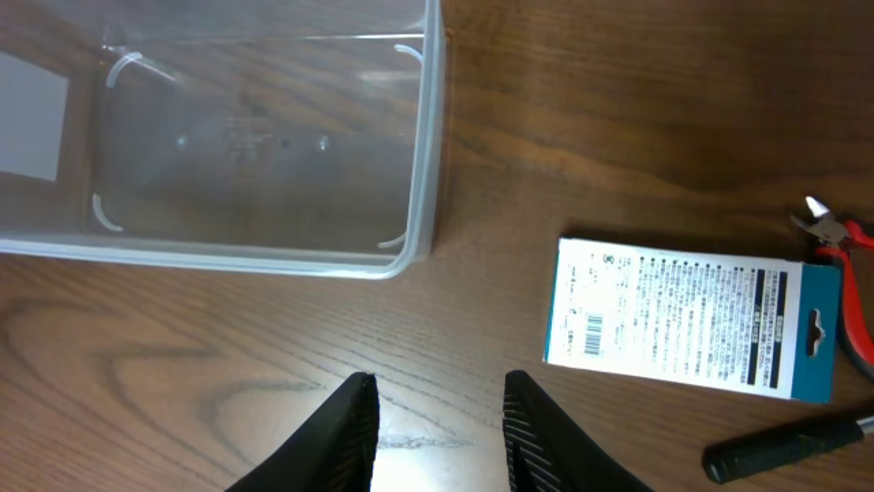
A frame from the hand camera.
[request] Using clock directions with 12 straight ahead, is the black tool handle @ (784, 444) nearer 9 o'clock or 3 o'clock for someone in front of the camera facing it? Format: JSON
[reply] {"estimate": "9 o'clock"}
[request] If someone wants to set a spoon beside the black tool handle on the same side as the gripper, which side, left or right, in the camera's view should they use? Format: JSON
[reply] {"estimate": "left"}
